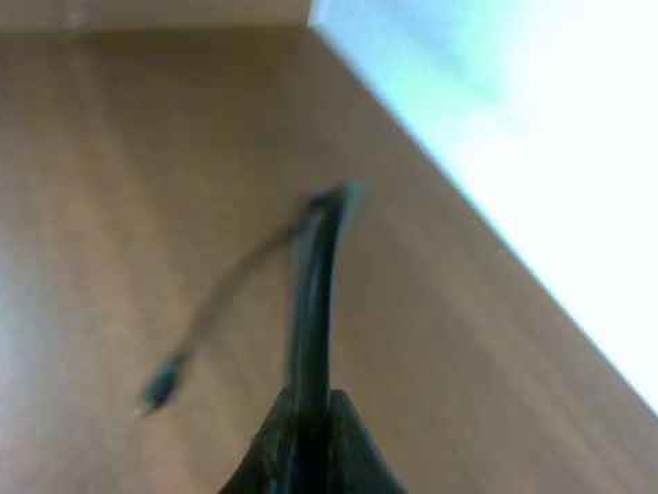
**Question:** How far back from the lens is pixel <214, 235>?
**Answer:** Depth: 0.472 meters.

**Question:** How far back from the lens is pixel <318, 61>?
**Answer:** Depth: 0.725 meters.

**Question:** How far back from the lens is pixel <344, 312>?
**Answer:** Depth: 0.461 meters.

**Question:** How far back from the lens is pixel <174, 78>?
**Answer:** Depth: 0.604 meters.

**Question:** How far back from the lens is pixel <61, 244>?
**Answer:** Depth: 0.417 meters.

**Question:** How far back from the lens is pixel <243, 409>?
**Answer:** Depth: 0.376 meters.

